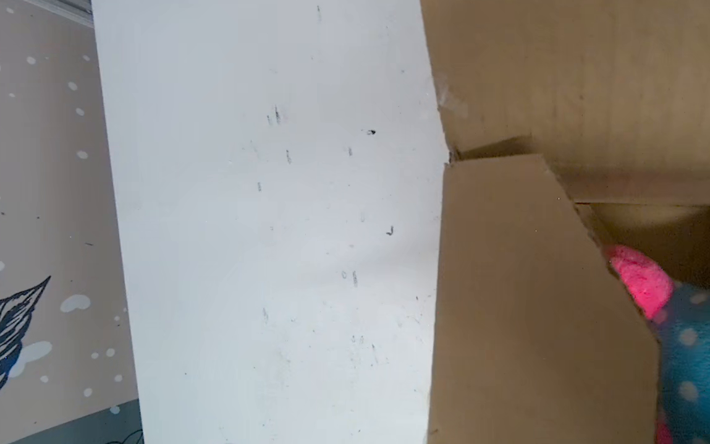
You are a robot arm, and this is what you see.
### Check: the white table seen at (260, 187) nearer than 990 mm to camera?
yes

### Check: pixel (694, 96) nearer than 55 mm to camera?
no

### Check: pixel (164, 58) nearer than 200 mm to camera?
no

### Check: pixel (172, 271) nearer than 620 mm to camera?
yes

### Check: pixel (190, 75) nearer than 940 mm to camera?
yes

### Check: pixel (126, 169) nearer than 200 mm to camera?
no

